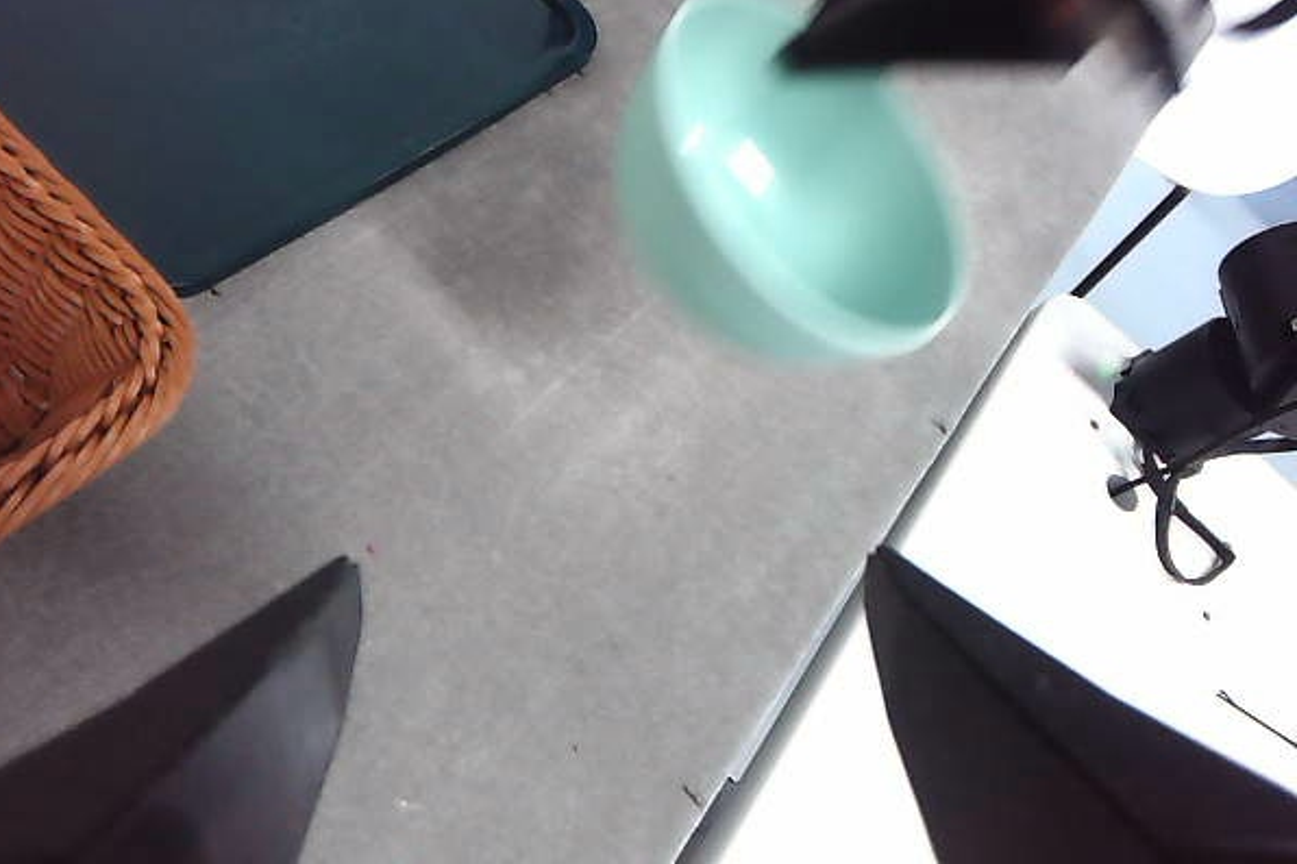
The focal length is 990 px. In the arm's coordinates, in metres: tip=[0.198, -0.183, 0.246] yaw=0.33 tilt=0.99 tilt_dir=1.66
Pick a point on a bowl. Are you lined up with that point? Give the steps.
Bowl: pixel (786, 205)
Where the gripper would land if lowered vertically: (368, 831)
Error right in the picture ~ 0.109 m
Error up in the picture ~ 0.196 m
Picture right, in the arm's axes = (cos(yaw), sin(yaw)) = (cos(0.33), sin(0.33)) = (0.946, 0.324)
Picture up, in the arm's axes = (-sin(yaw), cos(yaw)) = (-0.324, 0.946)
Move = error right * picture right + error up * picture up = 0.109 * (0.946, 0.324) + 0.196 * (-0.324, 0.946) = (0.040, 0.221) m
Goal = tip + move = (0.198, -0.183) + (0.040, 0.221) = (0.238, 0.038) m
Length of the move = sqrt(0.040**2 + 0.221**2) = 0.225 m
Lined up (within 0.02 m)? 0.225 >= 0.02, so no
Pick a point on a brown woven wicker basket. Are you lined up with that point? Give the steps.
Brown woven wicker basket: pixel (51, 342)
Where the gripper would land if lowered vertically: (368, 831)
Error right in the picture ~ -0.118 m
Error up in the picture ~ 0.125 m
Picture right, in the arm's axes = (cos(yaw), sin(yaw)) = (cos(0.33), sin(0.33)) = (0.946, 0.324)
Picture up, in the arm's axes = (-sin(yaw), cos(yaw)) = (-0.324, 0.946)
Move = error right * picture right + error up * picture up = -0.118 * (0.946, 0.324) + 0.125 * (-0.324, 0.946) = (-0.152, 0.080) m
Goal = tip + move = (0.198, -0.183) + (-0.152, 0.080) = (0.046, -0.103) m
Length of the move = sqrt((-0.152)**2 + 0.080**2) = 0.172 m
Lined up (within 0.02 m)? 0.172 >= 0.02, so no
